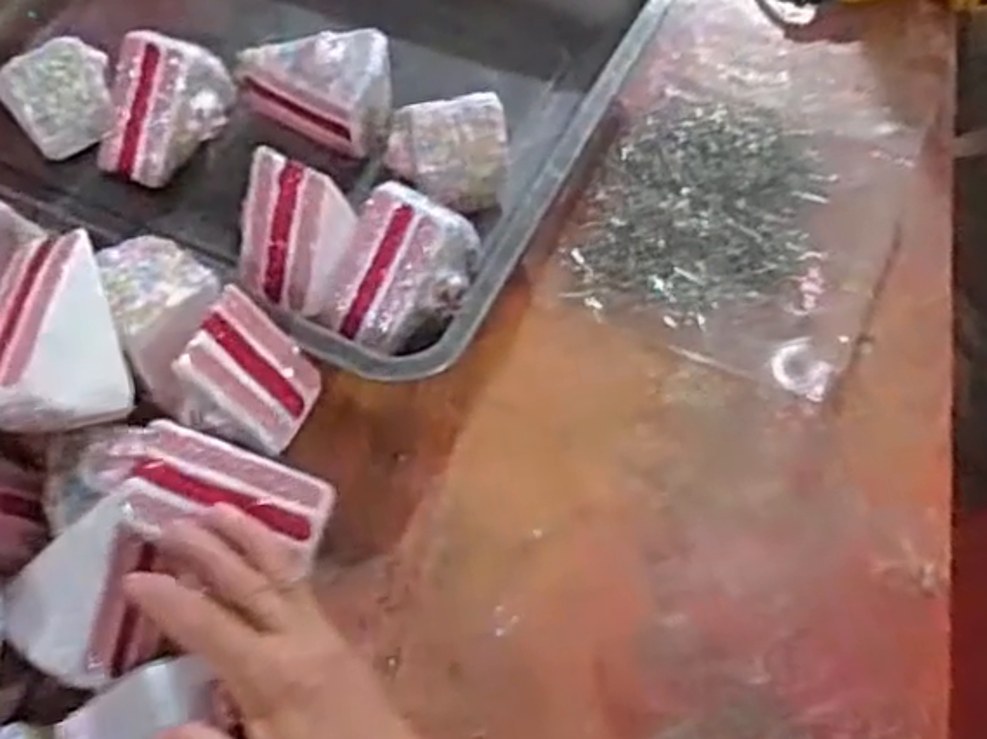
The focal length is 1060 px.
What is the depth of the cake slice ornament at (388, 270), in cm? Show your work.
Edge pixels: (438, 204), (364, 352)
Physical span ≈ 8.9 cm
Span in pixels = sqrt((438 - 364)^2 + (352 - 204)^2) = 165 px
Distance from the camera = focal length * physical span / span in pixels = 1060 * 8.9 / 165 = 57.2 cm
